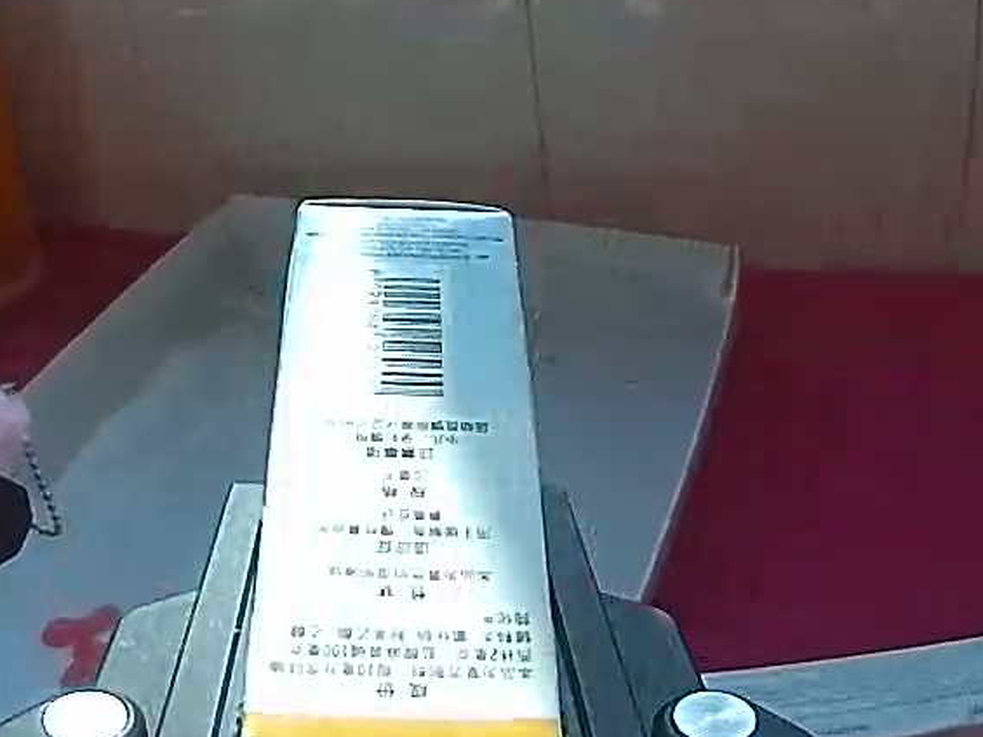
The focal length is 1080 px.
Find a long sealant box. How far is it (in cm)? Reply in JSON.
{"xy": [397, 734], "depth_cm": 7.3}
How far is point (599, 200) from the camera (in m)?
0.494
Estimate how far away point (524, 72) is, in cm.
47.1
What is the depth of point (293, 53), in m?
0.501
